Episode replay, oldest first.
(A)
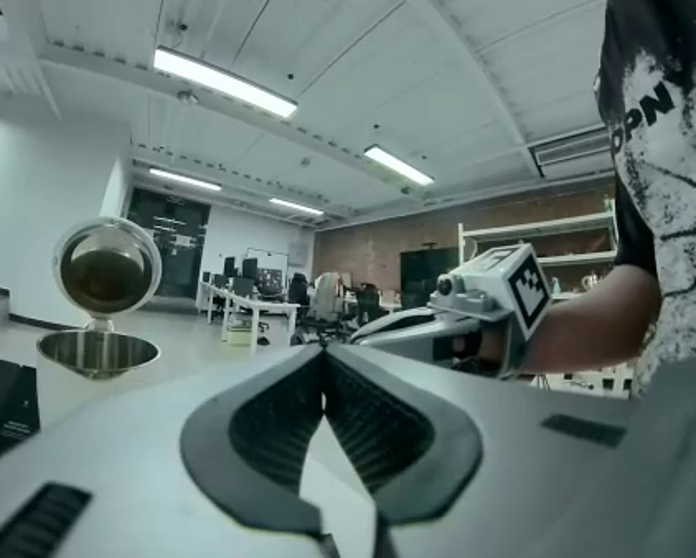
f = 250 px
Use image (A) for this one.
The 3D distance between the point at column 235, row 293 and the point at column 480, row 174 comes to 4.1 m.
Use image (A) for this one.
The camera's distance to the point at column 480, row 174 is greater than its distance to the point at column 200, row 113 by 1.2 m.
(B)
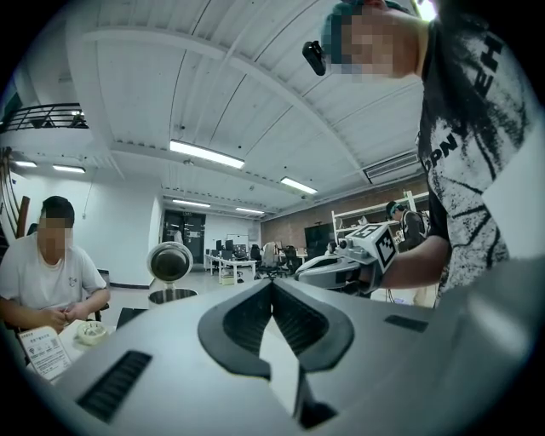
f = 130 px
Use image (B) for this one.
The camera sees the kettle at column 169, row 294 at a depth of 0.3 m.
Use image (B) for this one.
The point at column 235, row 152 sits 2.3 m from the camera.
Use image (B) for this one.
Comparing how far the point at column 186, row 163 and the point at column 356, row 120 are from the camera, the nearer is the point at column 356, row 120.
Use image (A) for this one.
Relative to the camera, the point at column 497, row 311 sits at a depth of 0.2 m.
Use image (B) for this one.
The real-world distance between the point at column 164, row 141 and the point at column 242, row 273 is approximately 4.4 m.
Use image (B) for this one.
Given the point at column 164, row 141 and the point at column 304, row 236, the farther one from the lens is the point at column 304, row 236.
